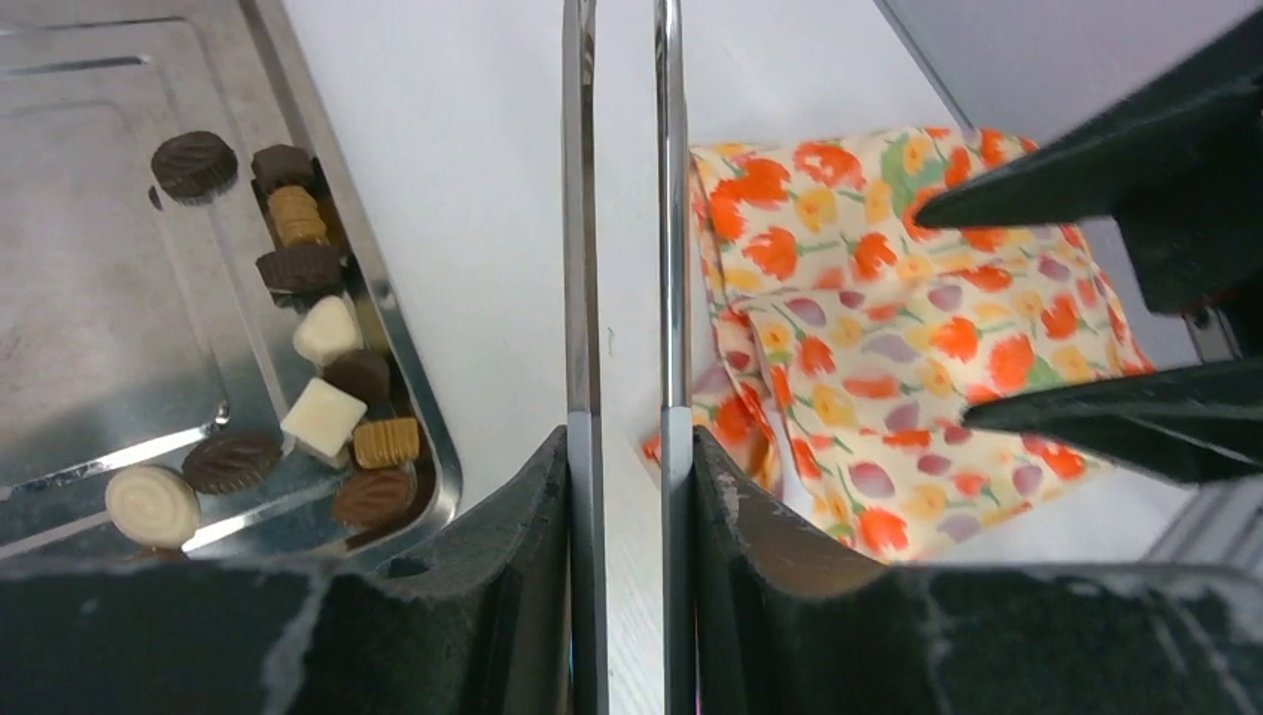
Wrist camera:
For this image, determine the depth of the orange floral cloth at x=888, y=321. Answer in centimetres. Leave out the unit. 41.4
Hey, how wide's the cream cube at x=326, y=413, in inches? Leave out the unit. 1.1
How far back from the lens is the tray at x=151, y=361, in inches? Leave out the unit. 11.2
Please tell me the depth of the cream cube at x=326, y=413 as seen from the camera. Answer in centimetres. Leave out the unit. 28.7
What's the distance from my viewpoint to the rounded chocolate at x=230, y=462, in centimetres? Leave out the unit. 27.2
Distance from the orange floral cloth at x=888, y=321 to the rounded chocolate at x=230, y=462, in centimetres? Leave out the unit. 37.0
